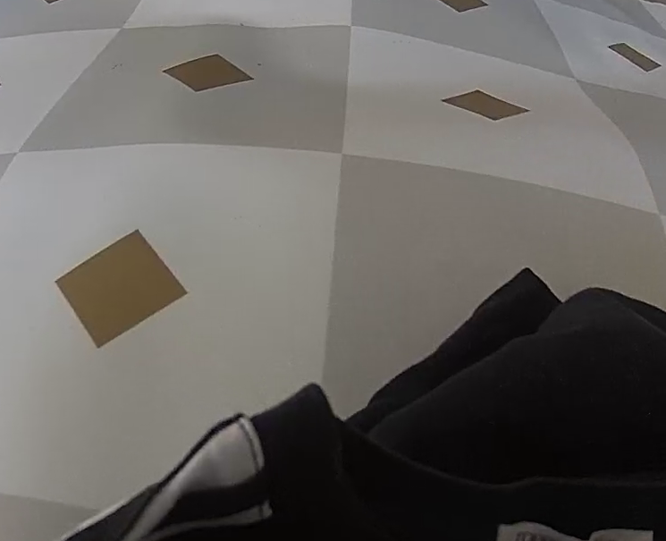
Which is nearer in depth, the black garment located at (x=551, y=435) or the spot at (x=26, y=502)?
the black garment located at (x=551, y=435)

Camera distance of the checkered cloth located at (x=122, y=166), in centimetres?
~31.7cm

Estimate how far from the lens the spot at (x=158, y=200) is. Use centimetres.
~29.8cm

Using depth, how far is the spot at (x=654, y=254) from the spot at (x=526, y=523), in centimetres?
~21.6cm

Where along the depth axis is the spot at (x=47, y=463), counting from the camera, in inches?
~8.2in

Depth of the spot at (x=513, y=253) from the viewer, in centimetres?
~29.5cm

